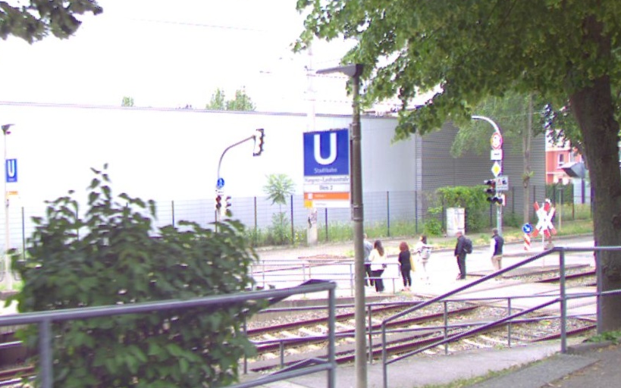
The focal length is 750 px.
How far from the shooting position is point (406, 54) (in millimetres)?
8435

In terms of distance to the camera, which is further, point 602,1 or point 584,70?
point 584,70

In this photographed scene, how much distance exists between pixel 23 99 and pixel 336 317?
1931cm

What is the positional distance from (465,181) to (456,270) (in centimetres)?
2269

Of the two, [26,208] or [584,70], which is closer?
[584,70]

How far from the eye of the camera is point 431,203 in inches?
1855

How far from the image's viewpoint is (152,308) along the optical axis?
1744 cm

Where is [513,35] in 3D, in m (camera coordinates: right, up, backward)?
(1.91, 1.49, -7.99)

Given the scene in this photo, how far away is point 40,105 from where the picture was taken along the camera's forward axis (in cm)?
3266

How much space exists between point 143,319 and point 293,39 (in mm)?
10634

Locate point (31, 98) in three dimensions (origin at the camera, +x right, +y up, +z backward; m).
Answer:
(-12.46, 4.22, -32.32)

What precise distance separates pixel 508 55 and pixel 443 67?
1.45m

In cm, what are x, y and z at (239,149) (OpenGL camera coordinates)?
(-390, 230, -4109)

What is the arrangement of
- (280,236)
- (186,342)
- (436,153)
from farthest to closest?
(436,153) → (280,236) → (186,342)

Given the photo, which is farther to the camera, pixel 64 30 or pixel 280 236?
pixel 280 236

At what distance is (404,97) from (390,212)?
3480cm

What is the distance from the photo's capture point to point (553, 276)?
91.2 feet

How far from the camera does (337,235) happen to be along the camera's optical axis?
41678mm

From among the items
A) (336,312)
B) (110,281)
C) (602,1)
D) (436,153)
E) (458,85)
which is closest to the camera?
(110,281)

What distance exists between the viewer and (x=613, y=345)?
7844 millimetres

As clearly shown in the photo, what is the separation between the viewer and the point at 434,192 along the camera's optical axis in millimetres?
47202

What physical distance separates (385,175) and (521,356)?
119ft

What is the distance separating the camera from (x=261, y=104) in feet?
146
